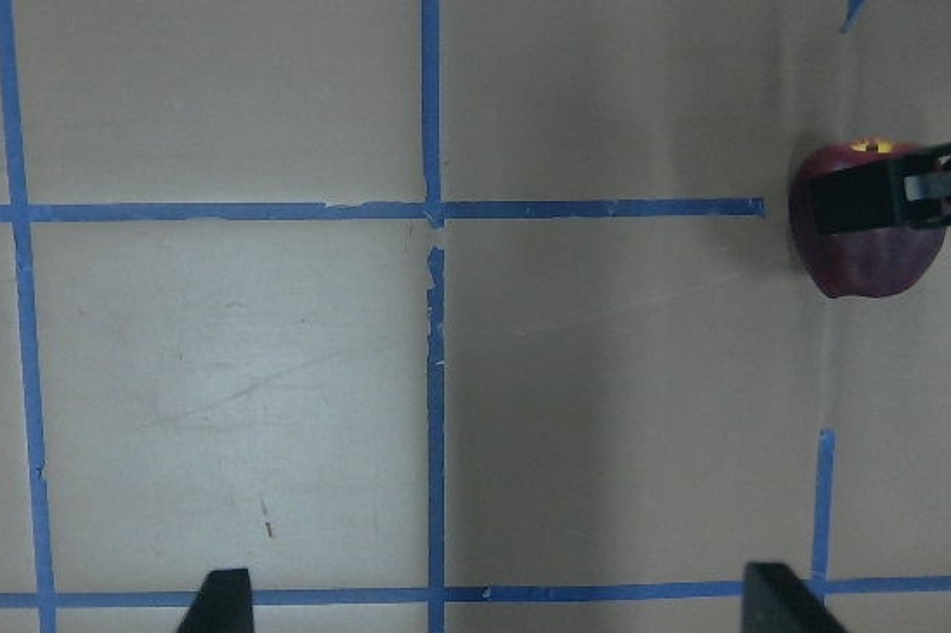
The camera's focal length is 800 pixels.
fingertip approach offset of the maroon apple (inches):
10.6
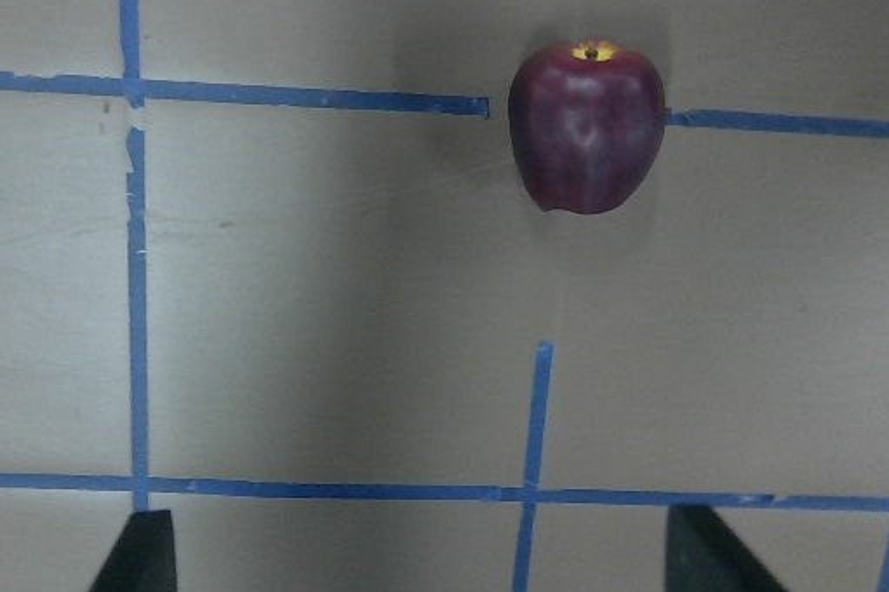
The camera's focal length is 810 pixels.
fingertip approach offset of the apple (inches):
9.2
